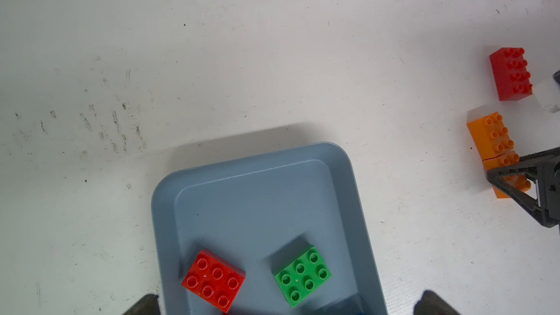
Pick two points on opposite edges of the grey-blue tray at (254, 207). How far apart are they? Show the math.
True size ≈ 18.8 cm
Edge pixels: (166, 306), (375, 265)
Apparent size = sqrt((375 - 166)^2 + (306 - 265)^2) = 213 px
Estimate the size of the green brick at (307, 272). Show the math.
True size ≈ 4.7 cm
Edge pixels: (282, 292), (323, 261)
Apparent size = sqrt((323 - 282)^2 + (292 - 261)^2) = 51 px
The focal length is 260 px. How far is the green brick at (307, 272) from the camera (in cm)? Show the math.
Distance = focal length * true size / apparent size = 260 * 4.7 / 51 = 24.0 cm
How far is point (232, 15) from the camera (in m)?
0.307
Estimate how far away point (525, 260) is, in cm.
31.8
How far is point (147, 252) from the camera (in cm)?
24.8
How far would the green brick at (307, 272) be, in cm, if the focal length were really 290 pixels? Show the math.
Distance = focal length * true size / apparent size = 290 * 4.7 / 51 = 26.7 cm
